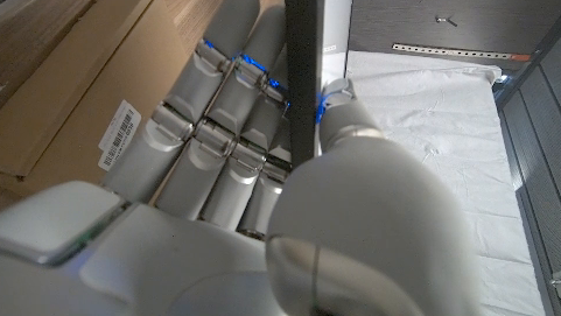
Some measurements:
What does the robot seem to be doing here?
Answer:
It seems to be gripping or reaching around a dark upright bar or panel edge.
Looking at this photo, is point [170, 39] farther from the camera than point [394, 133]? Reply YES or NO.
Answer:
NO
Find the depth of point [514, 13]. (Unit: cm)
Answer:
191.3 cm
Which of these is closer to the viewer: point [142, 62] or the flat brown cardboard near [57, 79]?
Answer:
The flat brown cardboard near [57, 79]
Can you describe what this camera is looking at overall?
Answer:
A grey robotic hand with jointed metal fingers and blue accents fills the foreground, with its fingers and thumb around a dark upright bar. On the left is brown cardboard with a white barcode label, resting near a wood-look surface. On the right, a wrinkled white sheet lies between dark panels.
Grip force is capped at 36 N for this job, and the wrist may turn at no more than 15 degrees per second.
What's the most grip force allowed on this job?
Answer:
36 N
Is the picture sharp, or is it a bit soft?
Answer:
A bit soft and hazy
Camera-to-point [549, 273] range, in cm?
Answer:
159.0 cm
